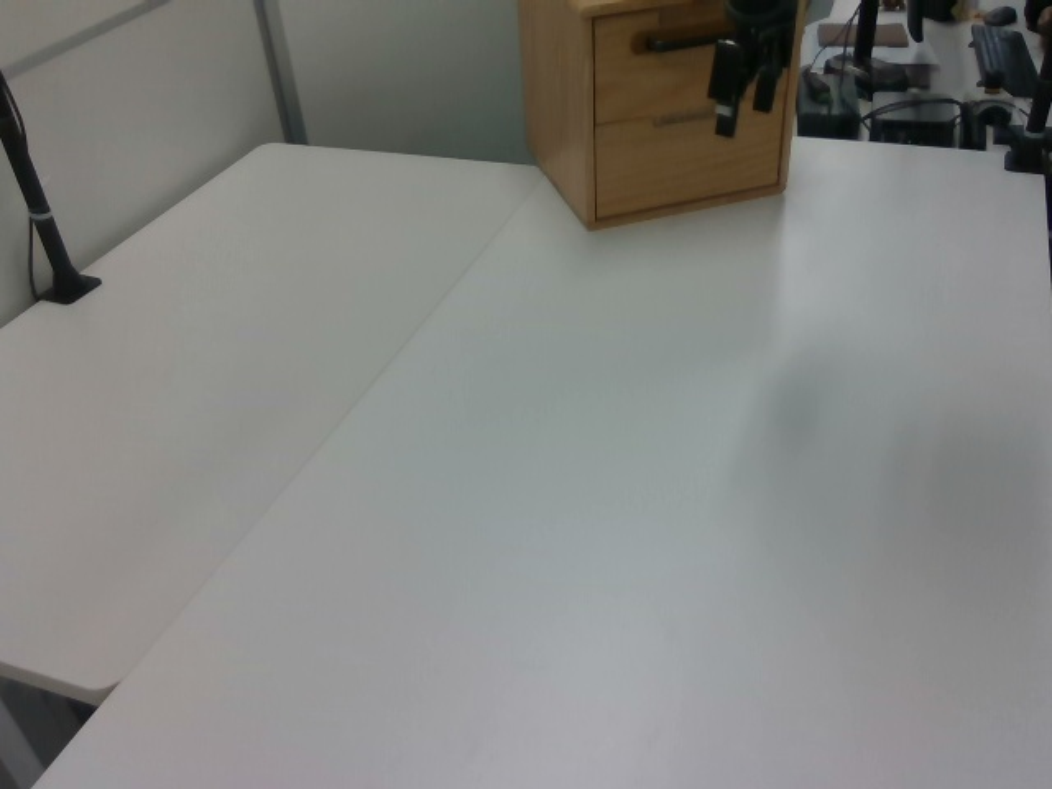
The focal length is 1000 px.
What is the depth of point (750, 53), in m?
1.062
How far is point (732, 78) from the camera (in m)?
1.048
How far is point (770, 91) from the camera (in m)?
1.153
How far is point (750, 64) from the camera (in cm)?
107.5
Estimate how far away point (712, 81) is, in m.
1.063
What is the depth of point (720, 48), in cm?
104.4
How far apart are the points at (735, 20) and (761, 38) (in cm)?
3.8
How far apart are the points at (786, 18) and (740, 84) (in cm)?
7.8
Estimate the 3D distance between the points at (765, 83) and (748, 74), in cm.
9.0
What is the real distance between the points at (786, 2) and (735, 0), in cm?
5.2
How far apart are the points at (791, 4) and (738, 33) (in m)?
0.059
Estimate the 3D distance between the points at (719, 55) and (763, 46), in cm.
5.9
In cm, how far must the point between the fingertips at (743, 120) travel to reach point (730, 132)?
5.1
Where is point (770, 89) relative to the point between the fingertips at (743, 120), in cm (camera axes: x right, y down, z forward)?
3.2, -3.8, 0.9
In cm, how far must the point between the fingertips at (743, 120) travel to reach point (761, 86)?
5.1
